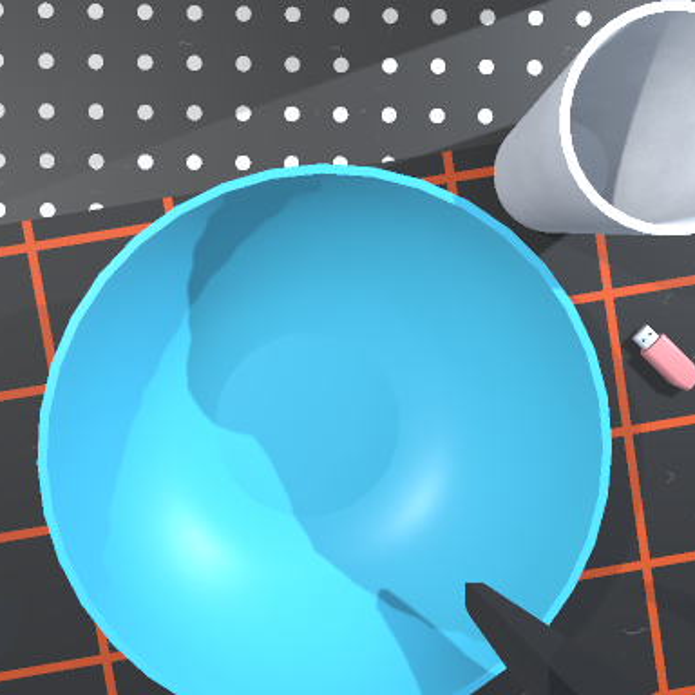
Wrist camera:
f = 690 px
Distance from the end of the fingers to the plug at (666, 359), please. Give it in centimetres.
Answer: It's 24.6 centimetres.
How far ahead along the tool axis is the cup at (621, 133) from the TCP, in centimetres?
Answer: That'd be 15.7 centimetres.
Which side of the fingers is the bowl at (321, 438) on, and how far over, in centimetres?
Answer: It's 3.3 centimetres to the right.
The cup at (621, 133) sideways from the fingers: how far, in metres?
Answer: For the cup at (621, 133): 0.149 metres to the right.
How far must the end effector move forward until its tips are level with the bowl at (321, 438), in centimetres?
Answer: 17.0 centimetres in the pointing direction.
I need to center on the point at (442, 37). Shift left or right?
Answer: From what I can see, right.
